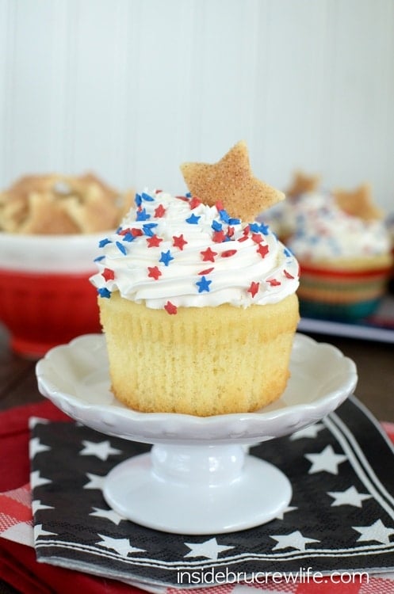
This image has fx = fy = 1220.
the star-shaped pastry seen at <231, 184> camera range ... 44 cm.
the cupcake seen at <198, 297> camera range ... 41 cm.
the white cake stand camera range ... 42 cm.
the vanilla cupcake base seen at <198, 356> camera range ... 42 cm.
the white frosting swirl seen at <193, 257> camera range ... 42 cm.
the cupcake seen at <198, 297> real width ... 7 cm.
